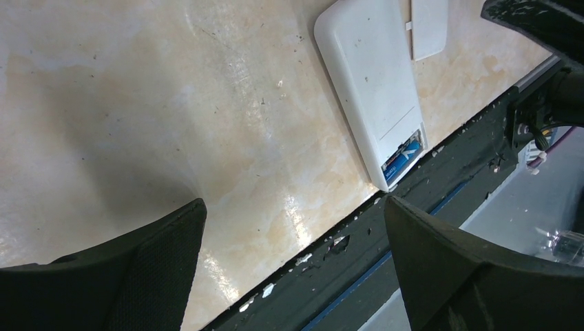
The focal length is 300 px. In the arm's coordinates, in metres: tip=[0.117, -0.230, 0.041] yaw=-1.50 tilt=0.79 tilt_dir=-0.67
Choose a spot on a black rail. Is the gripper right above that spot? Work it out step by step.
Black rail: pixel (365, 240)
Going straight down, the gripper lands at: (266, 184)
Error right in the picture ≈ 0.090 m
Error up in the picture ≈ -0.069 m
Picture right, in the arm's axes = (cos(yaw), sin(yaw)) = (cos(-1.50), sin(-1.50)) = (0.071, -0.997)
Picture up, in the arm's axes = (-sin(yaw), cos(yaw)) = (0.997, 0.071)
Move = error right · picture right + error up · picture up = 0.090 · (0.071, -0.997) + (-0.069) · (0.997, 0.071) = (-0.062, -0.095) m
Goal = tip + move = (0.117, -0.230) + (-0.062, -0.095) = (0.055, -0.325) m
Distance to move = √((-0.062)² + (-0.095)²) = 0.113 m
Lined up (within 0.02 m)? 0.113 ≥ 0.02, so no
